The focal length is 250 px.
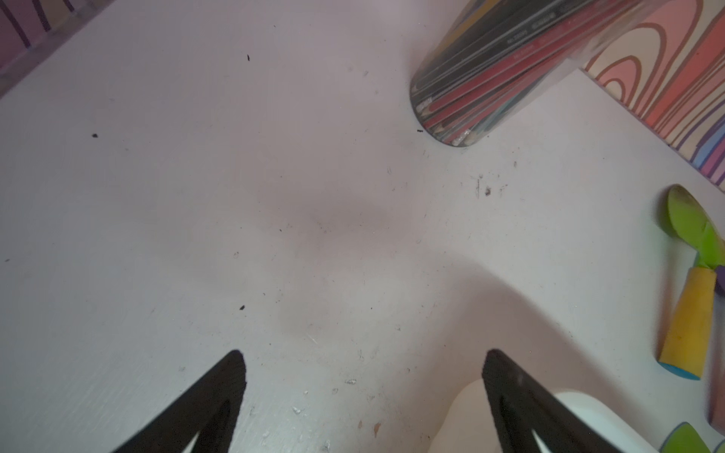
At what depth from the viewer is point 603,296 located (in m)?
0.245

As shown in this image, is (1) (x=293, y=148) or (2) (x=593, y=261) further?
(2) (x=593, y=261)

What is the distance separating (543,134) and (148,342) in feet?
1.213

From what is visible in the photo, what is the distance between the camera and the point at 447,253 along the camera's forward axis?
8.29 inches

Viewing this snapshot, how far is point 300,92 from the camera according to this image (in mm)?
203

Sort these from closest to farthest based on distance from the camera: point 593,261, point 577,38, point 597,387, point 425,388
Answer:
point 577,38
point 425,388
point 597,387
point 593,261

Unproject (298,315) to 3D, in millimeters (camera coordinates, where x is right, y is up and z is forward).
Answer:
(-45, -59, 173)

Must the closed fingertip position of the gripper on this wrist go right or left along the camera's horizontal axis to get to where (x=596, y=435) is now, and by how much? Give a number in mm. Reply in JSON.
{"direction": "right", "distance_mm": 54}

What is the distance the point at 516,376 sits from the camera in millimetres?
78

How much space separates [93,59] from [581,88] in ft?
1.493

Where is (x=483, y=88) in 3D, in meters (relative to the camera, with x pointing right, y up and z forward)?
(0.082, 0.086, 0.173)

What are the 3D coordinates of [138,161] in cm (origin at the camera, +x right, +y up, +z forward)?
(-14.8, 3.8, 16.5)

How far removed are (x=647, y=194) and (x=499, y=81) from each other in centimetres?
27.4

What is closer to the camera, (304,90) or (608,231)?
(304,90)

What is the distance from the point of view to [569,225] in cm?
25.0

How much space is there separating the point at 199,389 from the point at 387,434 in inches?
5.82

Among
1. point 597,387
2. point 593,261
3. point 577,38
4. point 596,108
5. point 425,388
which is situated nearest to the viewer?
point 577,38

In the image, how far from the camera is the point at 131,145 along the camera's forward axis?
166 mm

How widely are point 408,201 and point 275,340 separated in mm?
137

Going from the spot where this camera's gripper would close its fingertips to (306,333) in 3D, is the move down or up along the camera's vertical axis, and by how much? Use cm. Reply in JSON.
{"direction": "down", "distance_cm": 2.0}

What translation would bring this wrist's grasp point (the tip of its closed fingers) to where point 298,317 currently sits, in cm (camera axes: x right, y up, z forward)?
(-4.5, -1.0, 7.7)

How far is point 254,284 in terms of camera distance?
170 millimetres

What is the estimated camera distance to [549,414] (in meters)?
0.064

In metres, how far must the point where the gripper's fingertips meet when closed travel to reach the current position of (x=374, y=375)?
0.097

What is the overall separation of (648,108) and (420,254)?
386 mm

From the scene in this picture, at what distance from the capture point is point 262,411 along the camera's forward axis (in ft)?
0.516

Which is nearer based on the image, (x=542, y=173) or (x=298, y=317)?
(x=298, y=317)
